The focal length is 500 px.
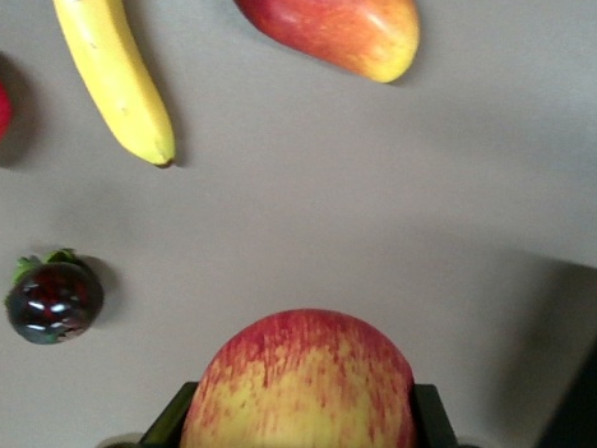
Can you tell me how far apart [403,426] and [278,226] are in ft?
0.801

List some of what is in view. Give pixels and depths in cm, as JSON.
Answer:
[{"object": "small dark berry-like fruit", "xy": [52, 300], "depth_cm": 34.9}, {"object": "apple", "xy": [299, 420], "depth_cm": 11.4}]

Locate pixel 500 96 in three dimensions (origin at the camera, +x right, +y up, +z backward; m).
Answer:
(0.129, 0.082, -0.307)

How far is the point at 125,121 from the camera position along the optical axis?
0.312 metres

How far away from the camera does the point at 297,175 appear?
13.49 inches

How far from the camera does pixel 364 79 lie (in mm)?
316

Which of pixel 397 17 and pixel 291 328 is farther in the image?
pixel 397 17

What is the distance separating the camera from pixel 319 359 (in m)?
0.128

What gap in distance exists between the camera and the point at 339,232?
352mm

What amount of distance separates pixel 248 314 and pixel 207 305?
1.26 inches

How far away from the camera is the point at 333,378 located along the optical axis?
12.3 centimetres

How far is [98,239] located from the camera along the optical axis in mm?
379

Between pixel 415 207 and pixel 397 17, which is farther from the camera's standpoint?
pixel 415 207

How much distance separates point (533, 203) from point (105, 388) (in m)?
0.371

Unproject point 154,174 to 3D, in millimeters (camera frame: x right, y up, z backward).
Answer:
(-100, 35, -357)

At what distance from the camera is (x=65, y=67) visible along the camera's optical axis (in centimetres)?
34.1

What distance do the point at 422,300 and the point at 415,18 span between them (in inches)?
7.68

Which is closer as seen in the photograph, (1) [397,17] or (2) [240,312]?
(1) [397,17]
